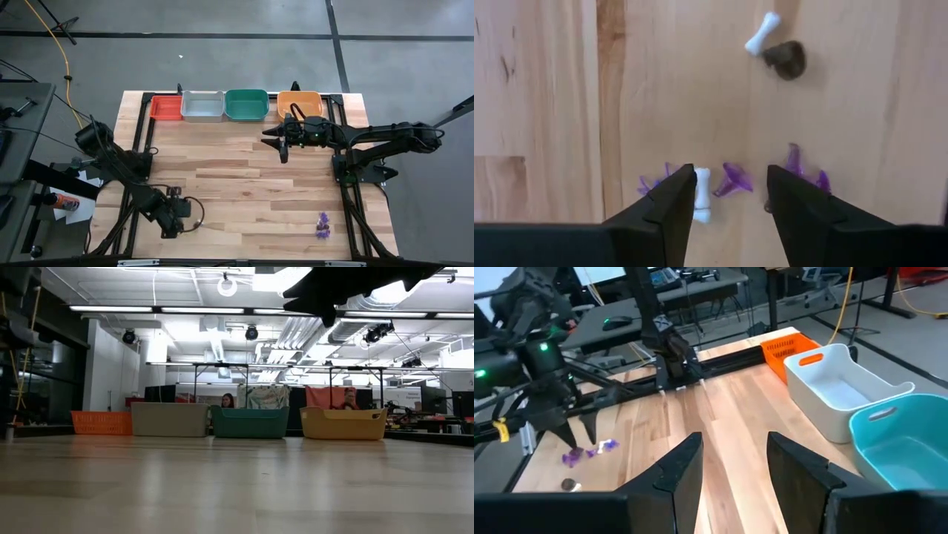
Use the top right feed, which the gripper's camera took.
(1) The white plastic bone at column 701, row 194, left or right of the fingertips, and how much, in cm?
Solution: Left by 1.7 cm.
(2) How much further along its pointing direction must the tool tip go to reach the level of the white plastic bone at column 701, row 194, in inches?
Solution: Approx. 1.2 in.
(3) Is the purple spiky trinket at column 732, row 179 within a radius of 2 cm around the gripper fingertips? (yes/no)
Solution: No.
